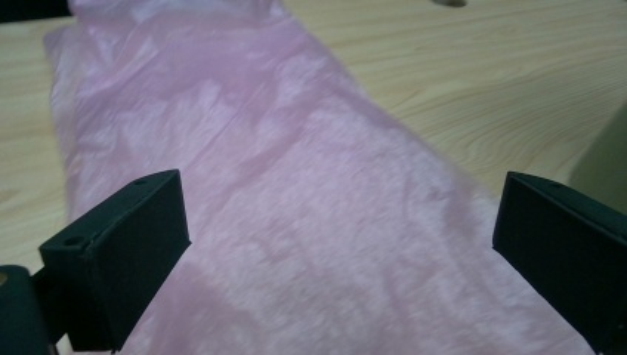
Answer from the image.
Operator: From this vantage point, how far off is the spot at (593, 317)? Roughly is fine. Tell me briefly.
Robot: Measured from the camera, the spot at (593, 317) is 65 millimeters away.
Operator: Point to the bag.
Robot: (318, 222)
